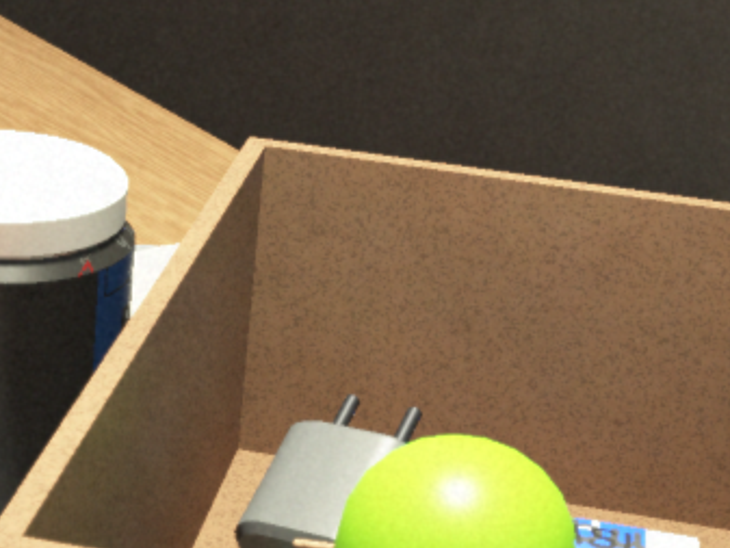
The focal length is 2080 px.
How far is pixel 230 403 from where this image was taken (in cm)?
72.2

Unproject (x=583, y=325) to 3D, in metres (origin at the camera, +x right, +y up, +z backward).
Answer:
(0.075, -0.018, -0.720)

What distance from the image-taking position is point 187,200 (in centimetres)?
100.5

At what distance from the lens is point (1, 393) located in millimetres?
618

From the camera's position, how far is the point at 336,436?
56.4cm

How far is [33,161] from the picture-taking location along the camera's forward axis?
2.120ft

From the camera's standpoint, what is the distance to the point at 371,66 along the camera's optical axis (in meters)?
1.259

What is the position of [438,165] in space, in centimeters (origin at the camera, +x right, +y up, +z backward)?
(2.5, 3.7, -71.1)

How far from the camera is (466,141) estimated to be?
119.7cm

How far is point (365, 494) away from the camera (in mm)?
490

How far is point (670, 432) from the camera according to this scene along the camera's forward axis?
730mm
